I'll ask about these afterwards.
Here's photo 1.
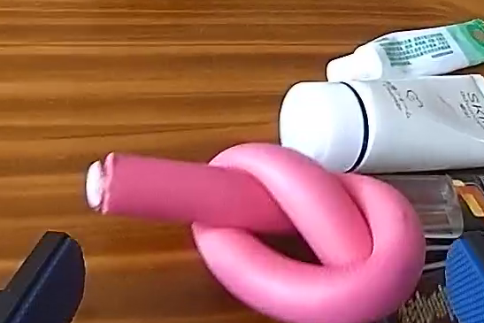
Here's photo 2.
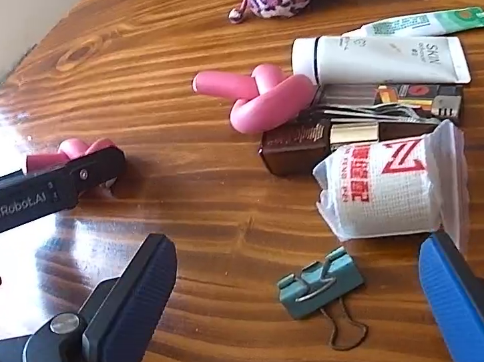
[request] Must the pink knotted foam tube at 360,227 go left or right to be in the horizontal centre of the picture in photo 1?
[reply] left
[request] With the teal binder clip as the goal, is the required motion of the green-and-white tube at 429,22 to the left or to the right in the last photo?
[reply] left
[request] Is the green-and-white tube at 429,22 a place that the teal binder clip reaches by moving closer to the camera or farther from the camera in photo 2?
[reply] farther
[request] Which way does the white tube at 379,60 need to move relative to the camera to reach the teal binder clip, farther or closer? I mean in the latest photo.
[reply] closer
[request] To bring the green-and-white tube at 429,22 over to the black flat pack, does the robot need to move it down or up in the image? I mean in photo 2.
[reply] down
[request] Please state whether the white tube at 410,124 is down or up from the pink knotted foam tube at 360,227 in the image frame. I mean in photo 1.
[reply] up
